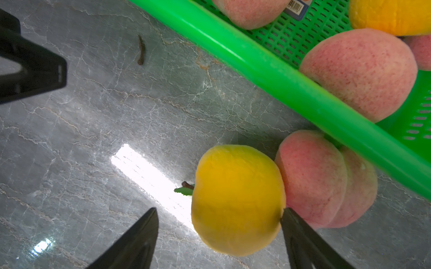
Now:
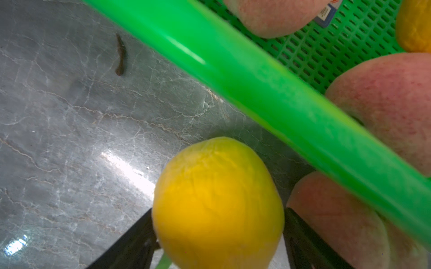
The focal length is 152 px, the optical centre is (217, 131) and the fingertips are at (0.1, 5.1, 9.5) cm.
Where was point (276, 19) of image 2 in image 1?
[250, 13]
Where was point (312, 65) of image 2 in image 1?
[290, 50]
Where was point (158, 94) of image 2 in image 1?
[168, 78]
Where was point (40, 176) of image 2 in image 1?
[82, 141]
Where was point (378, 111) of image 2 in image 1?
[326, 71]
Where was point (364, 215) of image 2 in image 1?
[326, 148]
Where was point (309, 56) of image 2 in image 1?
[288, 43]
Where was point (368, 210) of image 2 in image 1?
[328, 144]
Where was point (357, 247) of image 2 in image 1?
[323, 170]
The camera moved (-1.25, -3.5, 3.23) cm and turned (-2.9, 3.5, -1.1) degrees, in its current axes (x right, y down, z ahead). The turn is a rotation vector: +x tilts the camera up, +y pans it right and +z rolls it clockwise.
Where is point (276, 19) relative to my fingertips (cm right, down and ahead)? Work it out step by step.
Same point in image 1: (250, 13)
Lens distortion: small
Without the rotation = (250, 13) rotated by (2.9, -3.5, 1.1) degrees = (244, 2)
Shift in x = 244 - 276 = -32 px
Pixels from centre = 244 - 217 = 27 px
Depth = (focal length × move right - pixels from centre × move ahead) / shift = (152 × (-1.25) - 27 × 3.23) / (-32) = (-190 - 87.21) / (-32) = -277.21 / (-32) = 8.7 cm
Right of the camera ≈ 3.3 cm
Down from the camera ≈ -6.0 cm
Offset = (right, down, depth) - fingertips = (3.3, -6.0, 8.7) - (0.1, 5.1, 9.5) = (3.2, -11.1, -0.8) cm
Is that point where the fingertips would close? no
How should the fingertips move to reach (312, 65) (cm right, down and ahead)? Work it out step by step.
Same point in image 1: (290, 50)
Lens distortion: small
Without the rotation = (290, 50) rotated by (2.9, -3.5, 1.1) degrees = (282, 44)
Shift in x = 282 - 312 = -30 px
Pixels from centre = 282 - 217 = 65 px
Depth = (focal length × move right - pixels from centre × move ahead) / shift = (152 × (-1.25) - 65 × 3.23) / (-30) = (-190 - 209.95) / (-30) = -399.95 / (-30) = 13.3 cm
Right of the camera ≈ 8.3 cm
Down from the camera ≈ -5.4 cm
Offset = (right, down, depth) - fingertips = (8.3, -5.4, 13.3) - (0.1, 5.1, 9.5) = (8.2, -10.5, 3.8) cm
Is that point where the fingertips would close? no
